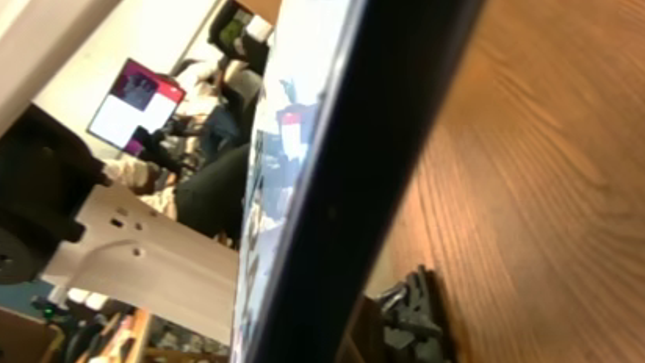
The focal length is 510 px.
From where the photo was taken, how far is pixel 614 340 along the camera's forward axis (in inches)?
15.07

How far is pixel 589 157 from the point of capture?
48.6 centimetres

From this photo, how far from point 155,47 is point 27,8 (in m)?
4.44

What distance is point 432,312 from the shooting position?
1.757ft

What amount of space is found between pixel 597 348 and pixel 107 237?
0.36 metres

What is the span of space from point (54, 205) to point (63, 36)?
0.401ft

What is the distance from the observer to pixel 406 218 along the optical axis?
2.304 feet

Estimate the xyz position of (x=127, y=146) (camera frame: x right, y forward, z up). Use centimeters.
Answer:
(-126.0, 324.4, 23.0)

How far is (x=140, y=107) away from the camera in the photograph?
126.77 inches

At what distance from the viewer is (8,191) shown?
0.29 meters

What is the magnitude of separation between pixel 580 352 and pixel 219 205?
190.3 centimetres

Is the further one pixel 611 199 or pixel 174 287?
pixel 611 199

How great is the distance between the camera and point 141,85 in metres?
3.20

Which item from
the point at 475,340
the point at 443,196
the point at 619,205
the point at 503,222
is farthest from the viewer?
the point at 443,196

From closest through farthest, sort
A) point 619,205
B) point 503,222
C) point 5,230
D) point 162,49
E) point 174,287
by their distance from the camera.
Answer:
point 5,230 → point 174,287 → point 619,205 → point 503,222 → point 162,49

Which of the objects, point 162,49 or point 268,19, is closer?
point 268,19

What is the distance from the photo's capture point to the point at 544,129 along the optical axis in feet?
1.83

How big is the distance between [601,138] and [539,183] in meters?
0.07

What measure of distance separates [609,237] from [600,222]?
0.061 feet

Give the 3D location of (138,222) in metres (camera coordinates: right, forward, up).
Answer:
(-0.125, 0.344, -0.028)

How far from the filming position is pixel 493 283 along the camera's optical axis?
510 millimetres

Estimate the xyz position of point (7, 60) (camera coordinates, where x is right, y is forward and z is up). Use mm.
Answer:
(-151, 236, 58)

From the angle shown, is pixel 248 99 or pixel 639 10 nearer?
pixel 639 10
